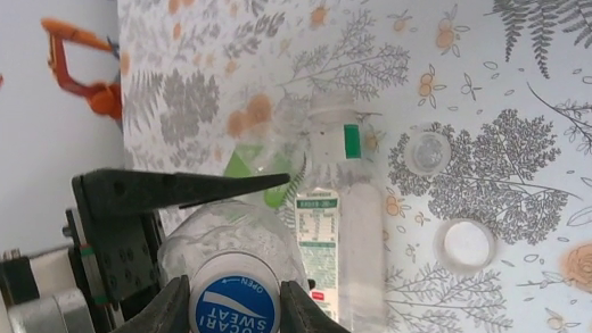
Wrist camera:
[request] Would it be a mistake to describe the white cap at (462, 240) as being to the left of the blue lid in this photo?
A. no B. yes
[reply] B. yes
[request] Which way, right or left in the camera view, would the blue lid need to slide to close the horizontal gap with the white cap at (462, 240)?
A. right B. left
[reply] A. right
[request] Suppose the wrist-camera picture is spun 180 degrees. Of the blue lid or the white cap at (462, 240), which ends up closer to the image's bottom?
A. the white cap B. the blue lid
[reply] A. the white cap
